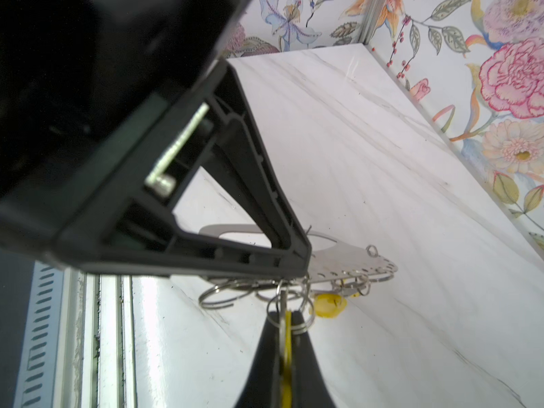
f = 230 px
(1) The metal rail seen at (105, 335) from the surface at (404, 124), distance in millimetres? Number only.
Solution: 701
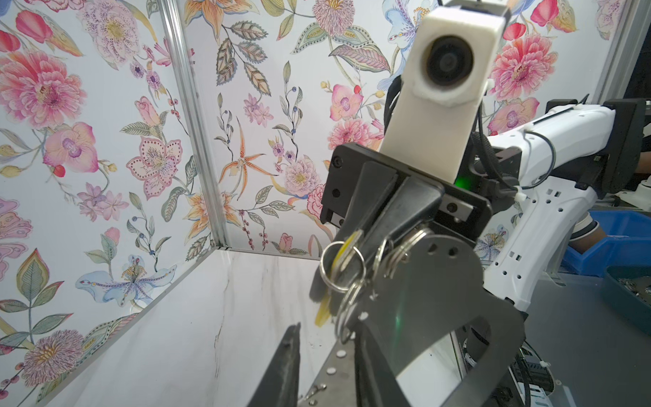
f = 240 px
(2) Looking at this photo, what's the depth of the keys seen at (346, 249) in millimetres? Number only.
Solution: 96
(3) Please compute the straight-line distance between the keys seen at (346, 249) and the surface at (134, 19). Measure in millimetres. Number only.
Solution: 806
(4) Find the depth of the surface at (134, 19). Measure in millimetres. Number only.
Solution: 584
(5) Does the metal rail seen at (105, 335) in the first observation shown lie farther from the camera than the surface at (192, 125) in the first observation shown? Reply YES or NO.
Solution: YES
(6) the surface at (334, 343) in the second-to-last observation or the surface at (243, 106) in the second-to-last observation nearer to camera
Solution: surface at (243, 106) in the second-to-last observation
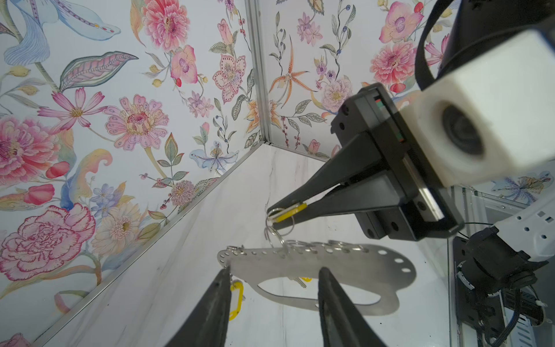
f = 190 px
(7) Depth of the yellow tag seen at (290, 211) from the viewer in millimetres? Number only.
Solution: 121
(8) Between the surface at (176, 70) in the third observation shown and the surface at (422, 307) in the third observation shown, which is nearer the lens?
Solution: surface at (422, 307) in the third observation shown
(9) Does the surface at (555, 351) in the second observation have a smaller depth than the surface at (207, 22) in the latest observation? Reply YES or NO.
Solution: YES
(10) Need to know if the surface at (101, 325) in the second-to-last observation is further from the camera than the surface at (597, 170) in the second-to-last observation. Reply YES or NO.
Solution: YES
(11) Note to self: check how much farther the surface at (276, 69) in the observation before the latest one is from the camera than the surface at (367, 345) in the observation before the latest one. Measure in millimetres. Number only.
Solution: 577
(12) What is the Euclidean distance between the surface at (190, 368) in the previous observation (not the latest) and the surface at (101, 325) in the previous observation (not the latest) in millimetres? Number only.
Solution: 269
